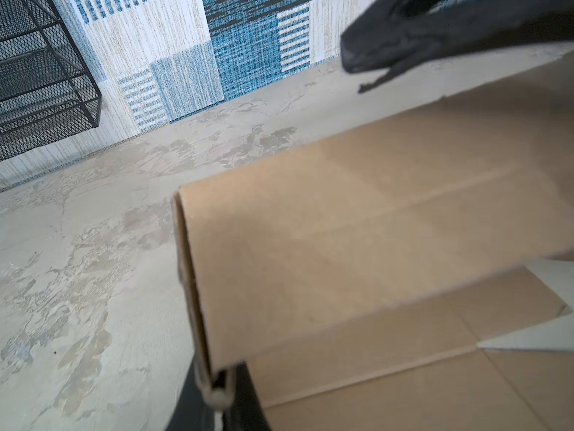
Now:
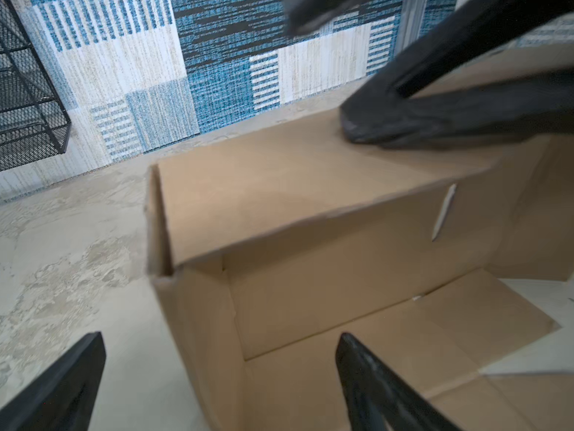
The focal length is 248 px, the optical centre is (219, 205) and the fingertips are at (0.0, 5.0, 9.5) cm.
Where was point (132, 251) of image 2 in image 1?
[161, 218]
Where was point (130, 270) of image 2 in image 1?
[160, 235]
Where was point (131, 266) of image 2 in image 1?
[161, 232]
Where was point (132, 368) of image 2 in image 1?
[164, 314]
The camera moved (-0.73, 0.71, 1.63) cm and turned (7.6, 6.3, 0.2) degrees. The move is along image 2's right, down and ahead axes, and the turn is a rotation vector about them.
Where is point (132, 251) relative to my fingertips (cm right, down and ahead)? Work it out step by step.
Same point in image 1: (161, 218)
Lens distortion: small
Without the rotation = (161, 218) rotated by (-7.6, -6.3, -0.2) degrees = (130, 253)
Parallax in x = 130 - 132 = -2 px, too small to triangulate
Estimated depth ≈ 27.9 cm
Right of the camera ≈ -9.8 cm
Down from the camera ≈ 4.9 cm
Offset = (right, down, depth) - fingertips = (-9.8, 4.9, 27.9) - (0.0, 5.0, 9.5) = (-9.8, -0.1, 18.4) cm
Between the fingers? no
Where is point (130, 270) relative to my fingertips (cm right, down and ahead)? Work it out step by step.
Same point in image 1: (160, 235)
Lens distortion: small
Without the rotation = (160, 235) rotated by (-7.6, -6.3, -0.2) degrees = (128, 271)
Parallax in x = 128 - 130 = -2 px, too small to triangulate
Estimated depth ≈ 25.7 cm
Right of the camera ≈ -9.3 cm
Down from the camera ≈ 6.3 cm
Offset = (right, down, depth) - fingertips = (-9.3, 6.3, 25.7) - (0.0, 5.0, 9.5) = (-9.3, 1.3, 16.2) cm
Between the fingers? no
